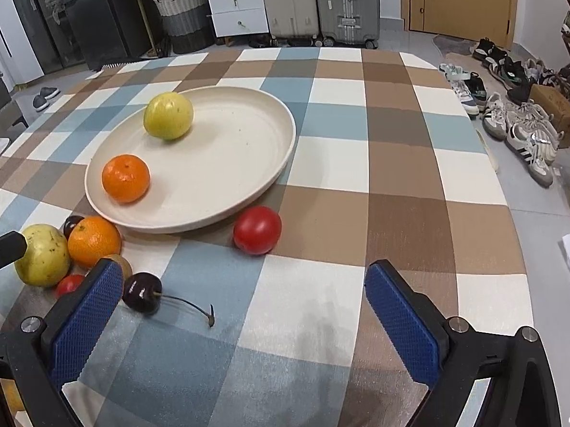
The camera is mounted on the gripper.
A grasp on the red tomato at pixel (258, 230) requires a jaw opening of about 2.9cm.
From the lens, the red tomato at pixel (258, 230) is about 17.8cm away.
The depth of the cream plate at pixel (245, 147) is 27.1cm.
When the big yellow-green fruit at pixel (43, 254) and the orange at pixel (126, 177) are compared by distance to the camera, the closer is the big yellow-green fruit.
